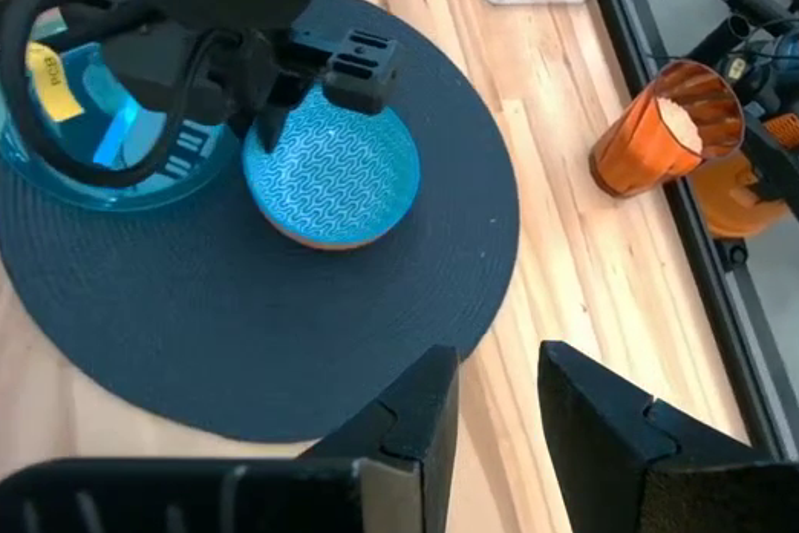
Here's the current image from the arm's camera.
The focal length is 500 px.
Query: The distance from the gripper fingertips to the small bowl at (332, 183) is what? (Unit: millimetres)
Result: 266 millimetres
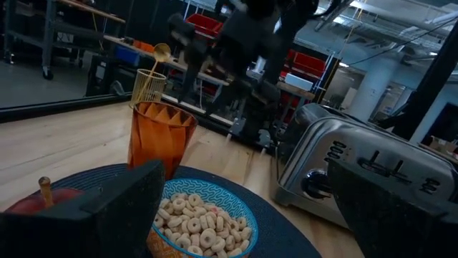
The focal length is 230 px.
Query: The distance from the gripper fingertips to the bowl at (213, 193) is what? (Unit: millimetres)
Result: 199 millimetres
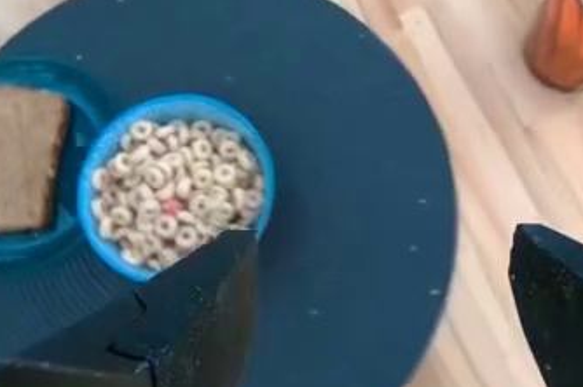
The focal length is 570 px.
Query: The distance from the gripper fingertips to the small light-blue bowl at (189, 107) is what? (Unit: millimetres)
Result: 285 millimetres
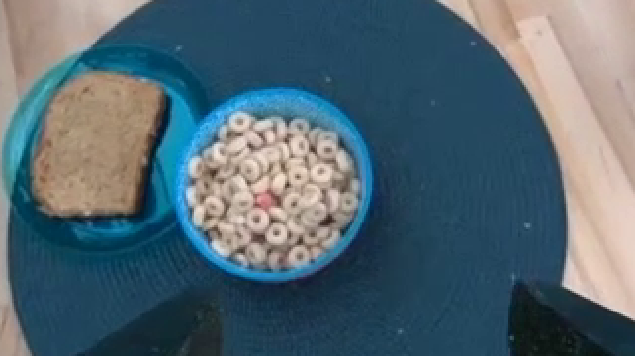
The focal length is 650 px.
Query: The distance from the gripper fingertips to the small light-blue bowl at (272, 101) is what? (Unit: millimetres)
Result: 308 millimetres
